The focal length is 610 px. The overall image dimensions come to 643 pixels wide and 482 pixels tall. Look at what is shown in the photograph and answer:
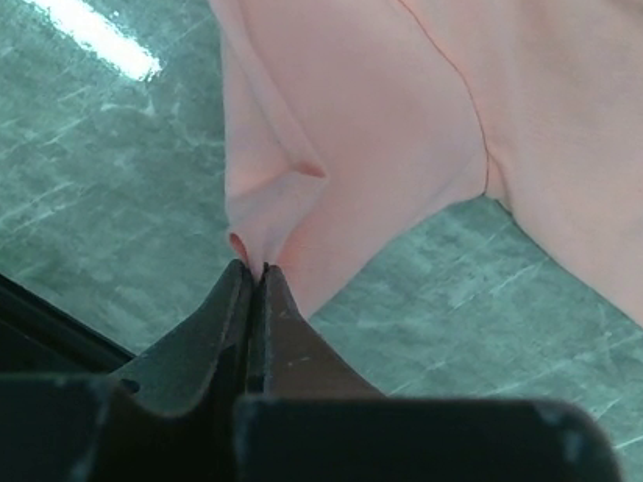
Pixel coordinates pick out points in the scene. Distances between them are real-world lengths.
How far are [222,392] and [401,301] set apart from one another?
0.875 ft

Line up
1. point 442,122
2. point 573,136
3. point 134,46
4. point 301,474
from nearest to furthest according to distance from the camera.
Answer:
point 301,474, point 134,46, point 442,122, point 573,136

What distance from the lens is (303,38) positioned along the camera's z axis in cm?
25.6

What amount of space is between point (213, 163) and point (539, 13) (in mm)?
164

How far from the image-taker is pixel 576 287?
34.5 cm

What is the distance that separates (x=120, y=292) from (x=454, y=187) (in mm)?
178

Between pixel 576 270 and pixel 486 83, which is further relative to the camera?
pixel 576 270

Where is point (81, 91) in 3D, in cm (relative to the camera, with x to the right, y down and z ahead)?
(-10.8, -6.8, 26.6)

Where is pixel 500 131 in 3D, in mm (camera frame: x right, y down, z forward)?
(85, -52, 294)

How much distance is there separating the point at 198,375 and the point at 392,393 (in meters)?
0.297

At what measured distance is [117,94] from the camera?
10.59 inches

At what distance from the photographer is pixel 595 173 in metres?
0.313

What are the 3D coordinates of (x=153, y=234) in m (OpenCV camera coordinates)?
(-0.084, -0.003, 0.303)

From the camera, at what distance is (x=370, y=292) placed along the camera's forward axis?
13.06 inches

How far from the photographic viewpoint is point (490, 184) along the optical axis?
1.002ft

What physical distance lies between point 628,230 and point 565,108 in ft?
0.262

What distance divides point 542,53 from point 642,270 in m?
0.138

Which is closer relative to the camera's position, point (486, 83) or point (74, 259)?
point (486, 83)

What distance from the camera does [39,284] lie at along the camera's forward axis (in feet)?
1.009

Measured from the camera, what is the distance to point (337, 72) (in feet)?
0.862

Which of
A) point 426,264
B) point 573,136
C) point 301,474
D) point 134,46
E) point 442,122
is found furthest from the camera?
point 426,264

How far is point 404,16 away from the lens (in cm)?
26.5

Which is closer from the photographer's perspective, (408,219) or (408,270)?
(408,219)
